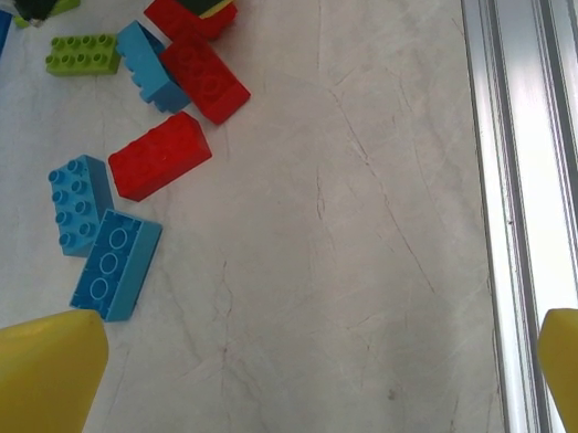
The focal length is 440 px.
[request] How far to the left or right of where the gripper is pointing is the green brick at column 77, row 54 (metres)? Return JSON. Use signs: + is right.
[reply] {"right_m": -0.193}
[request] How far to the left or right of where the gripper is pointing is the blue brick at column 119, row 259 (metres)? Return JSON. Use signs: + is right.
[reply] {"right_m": -0.124}
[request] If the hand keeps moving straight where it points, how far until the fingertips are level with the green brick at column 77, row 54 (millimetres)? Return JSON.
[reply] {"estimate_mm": 283}
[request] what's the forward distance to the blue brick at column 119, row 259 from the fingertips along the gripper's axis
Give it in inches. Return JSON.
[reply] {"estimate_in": 5.8}
